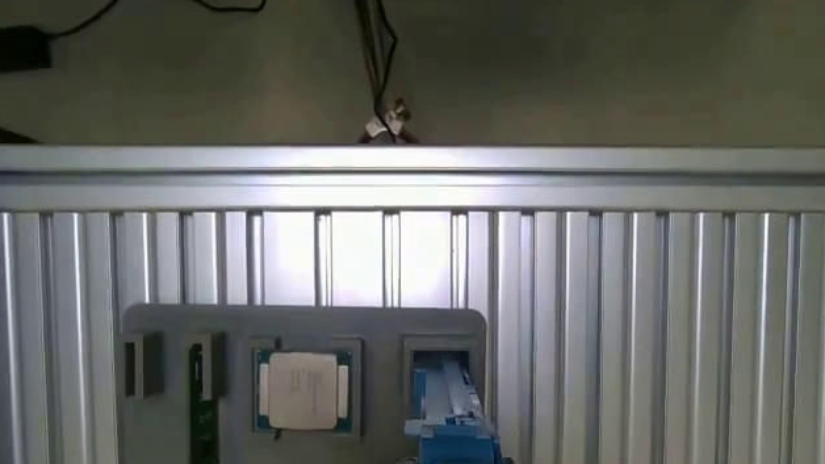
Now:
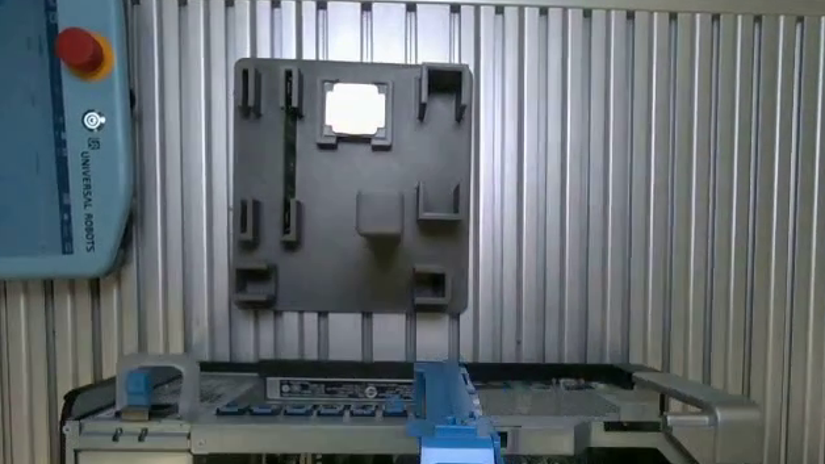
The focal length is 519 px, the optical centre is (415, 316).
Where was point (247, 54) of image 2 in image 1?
[145, 296]
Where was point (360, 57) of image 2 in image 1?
[315, 292]
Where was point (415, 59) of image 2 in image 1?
[399, 295]
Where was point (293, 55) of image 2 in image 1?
[214, 295]
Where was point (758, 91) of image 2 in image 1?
out of view
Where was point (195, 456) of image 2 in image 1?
out of view
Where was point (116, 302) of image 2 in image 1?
out of view
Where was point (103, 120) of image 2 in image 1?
out of view
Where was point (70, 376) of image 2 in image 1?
out of view
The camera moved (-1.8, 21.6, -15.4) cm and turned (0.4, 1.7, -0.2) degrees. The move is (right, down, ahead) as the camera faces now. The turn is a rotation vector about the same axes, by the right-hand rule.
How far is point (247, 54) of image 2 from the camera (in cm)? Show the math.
In image 1: (145, 296)
Lens distortion: small
Without the rotation = (145, 296) rotated by (-0.4, -1.7, 0.2) degrees = (125, 298)
Parallax in y = 298 − 54 = 244 px
Pixels from centre = 298 − 316 = -18 px
Depth = (focal length × move down − pixels from centre × move ahead) / parallax = (519 × 21.6 − (-18) × (-15.4)) / 244 = (11210.4 − 277.2) / 244 = 10933.2 / 244 = 44.8 cm
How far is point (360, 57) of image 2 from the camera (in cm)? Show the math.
In image 1: (315, 292)
Lens distortion: small
Without the rotation = (315, 292) rotated by (-0.4, -1.7, 0.2) degrees = (299, 295)
Parallax in y = 295 − 57 = 238 px
Pixels from centre = 295 − 316 = -21 px
Depth = (focal length × move down − pixels from centre × move ahead) / parallax = (519 × 21.6 − (-21) × (-15.4)) / 238 = (11210.4 − 323.4) / 238 = 10887 / 238 = 45.7 cm
